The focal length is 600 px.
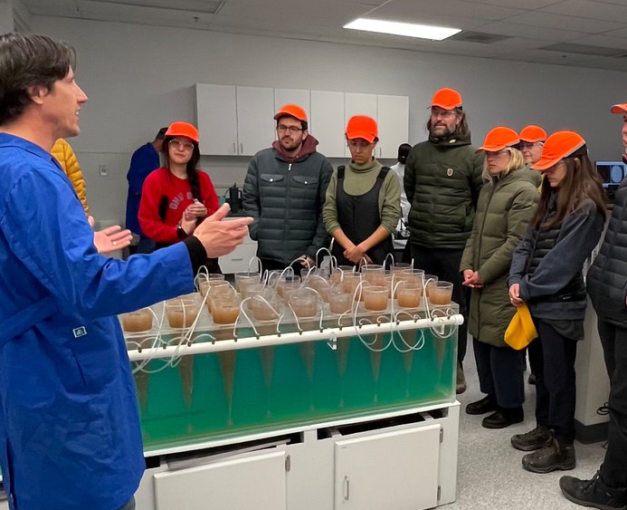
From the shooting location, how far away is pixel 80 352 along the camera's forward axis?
1.29m

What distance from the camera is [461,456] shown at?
289 centimetres

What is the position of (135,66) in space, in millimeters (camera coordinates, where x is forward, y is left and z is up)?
(6208, 1754, 1877)

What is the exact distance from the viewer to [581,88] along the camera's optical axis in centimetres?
800

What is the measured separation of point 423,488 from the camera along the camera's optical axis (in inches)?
94.6

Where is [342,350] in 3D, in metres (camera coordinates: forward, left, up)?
(2.25, -0.11, -0.36)

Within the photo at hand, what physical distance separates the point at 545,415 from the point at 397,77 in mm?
5067

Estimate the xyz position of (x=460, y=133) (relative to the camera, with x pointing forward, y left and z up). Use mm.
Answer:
(3411, -858, 701)

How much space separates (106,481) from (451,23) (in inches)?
209

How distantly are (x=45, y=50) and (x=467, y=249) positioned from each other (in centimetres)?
239

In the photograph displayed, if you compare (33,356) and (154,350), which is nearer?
(33,356)

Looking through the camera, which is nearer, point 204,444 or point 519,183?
point 204,444

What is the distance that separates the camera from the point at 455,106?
3.37m

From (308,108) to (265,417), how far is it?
15.0 ft

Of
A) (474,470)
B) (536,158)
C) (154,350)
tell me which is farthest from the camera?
(536,158)

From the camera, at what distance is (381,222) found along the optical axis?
3.48 m

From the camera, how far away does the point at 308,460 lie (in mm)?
2240

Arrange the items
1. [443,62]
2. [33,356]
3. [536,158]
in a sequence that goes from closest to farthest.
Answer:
[33,356] → [536,158] → [443,62]

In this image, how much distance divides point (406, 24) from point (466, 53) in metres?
1.80

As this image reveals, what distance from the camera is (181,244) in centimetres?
127

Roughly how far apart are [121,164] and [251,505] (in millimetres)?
4819

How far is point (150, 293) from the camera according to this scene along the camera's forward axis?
1.20m

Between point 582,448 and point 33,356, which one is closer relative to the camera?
point 33,356
